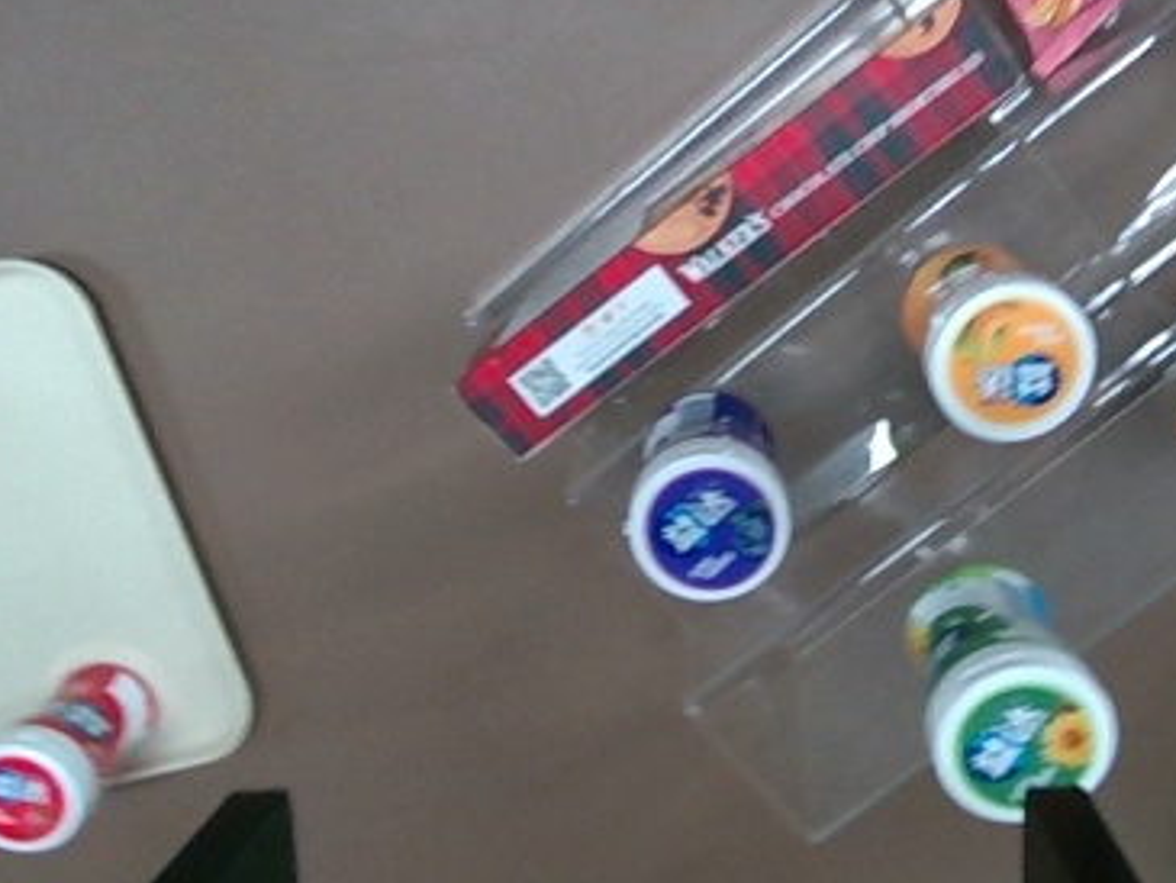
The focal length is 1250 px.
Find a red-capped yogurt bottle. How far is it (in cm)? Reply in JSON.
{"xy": [30, 787], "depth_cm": 54.8}
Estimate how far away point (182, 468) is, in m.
0.598
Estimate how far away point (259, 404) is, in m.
0.590
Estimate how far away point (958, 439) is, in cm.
59.4
